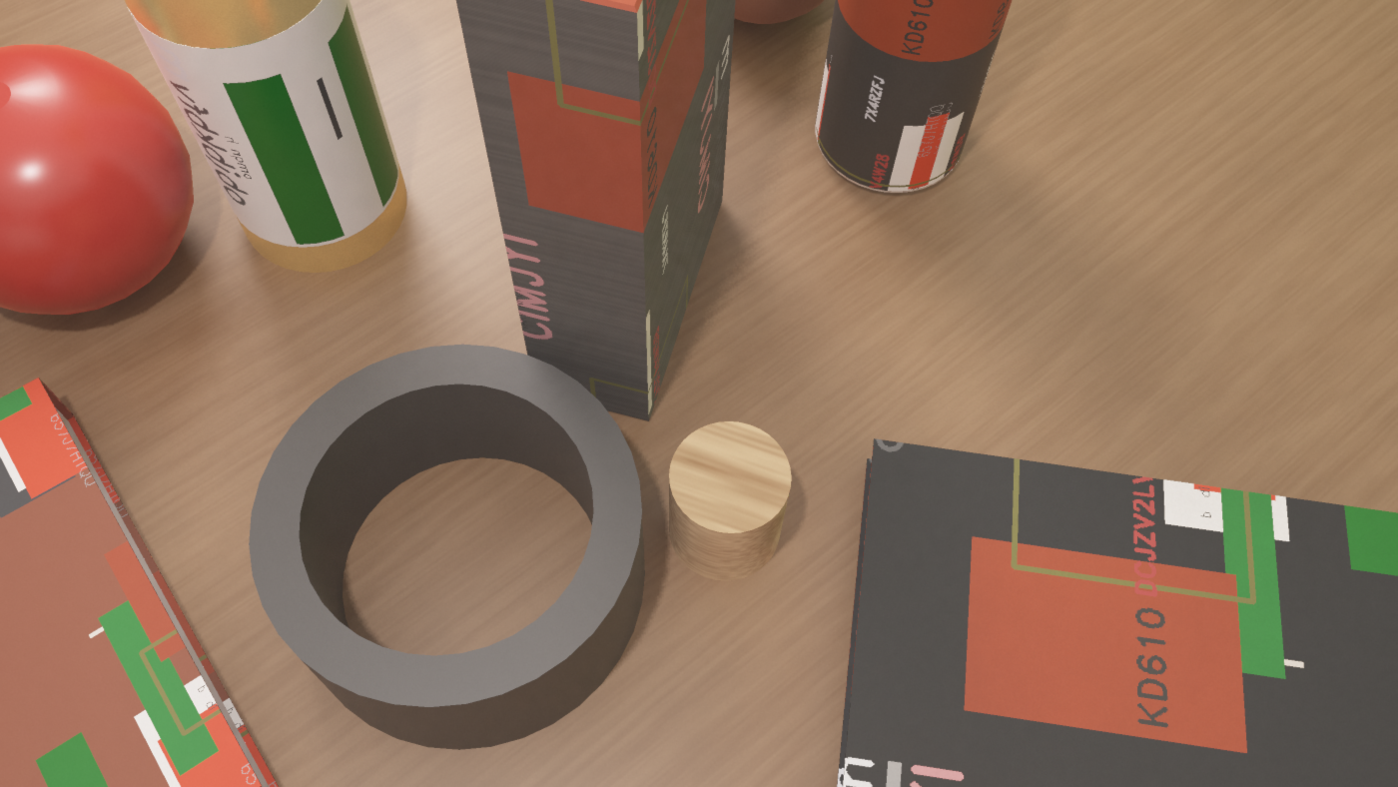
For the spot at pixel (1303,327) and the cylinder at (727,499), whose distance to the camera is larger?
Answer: the spot at pixel (1303,327)
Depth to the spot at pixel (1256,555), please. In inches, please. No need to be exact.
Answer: 14 inches
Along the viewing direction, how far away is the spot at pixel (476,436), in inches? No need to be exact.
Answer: 14 inches
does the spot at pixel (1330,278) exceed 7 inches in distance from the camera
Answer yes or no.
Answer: yes
